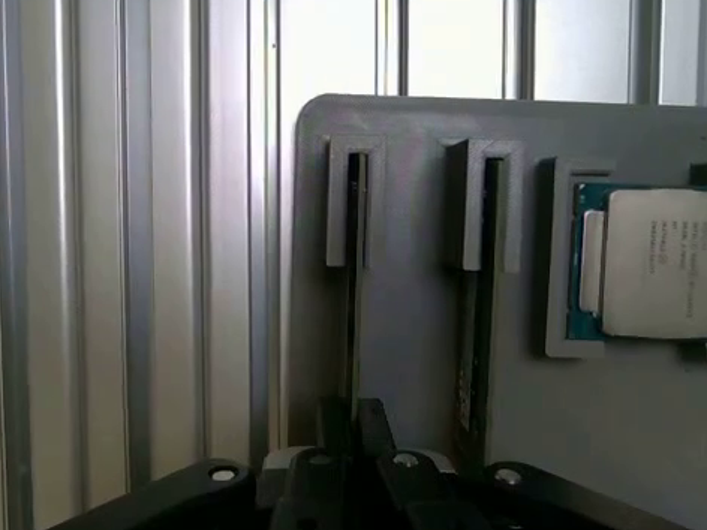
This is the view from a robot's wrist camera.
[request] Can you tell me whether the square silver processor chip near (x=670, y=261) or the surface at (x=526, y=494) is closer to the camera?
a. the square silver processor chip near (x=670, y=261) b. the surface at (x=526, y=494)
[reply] b.
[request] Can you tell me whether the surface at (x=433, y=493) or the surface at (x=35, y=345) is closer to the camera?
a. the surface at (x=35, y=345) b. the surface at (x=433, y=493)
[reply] b.
